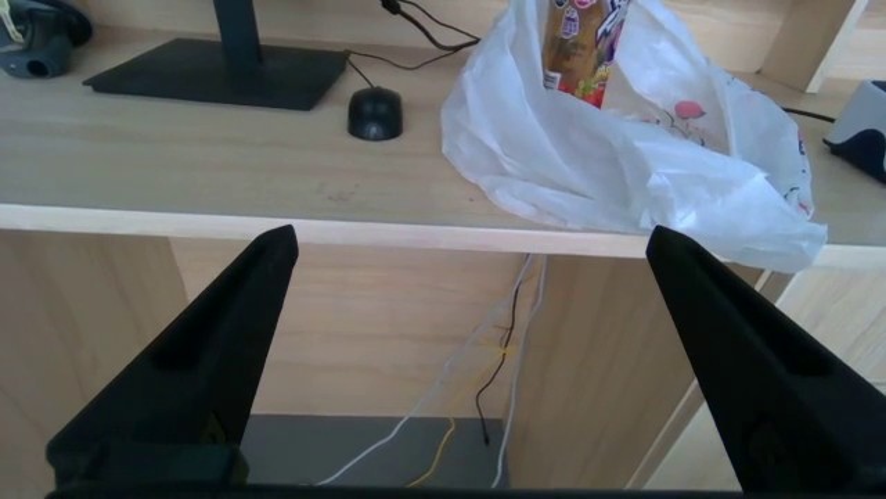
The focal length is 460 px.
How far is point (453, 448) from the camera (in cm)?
115.5
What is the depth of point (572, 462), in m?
0.74
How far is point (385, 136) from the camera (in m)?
0.41
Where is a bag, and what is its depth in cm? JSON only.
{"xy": [625, 153], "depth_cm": 23.7}
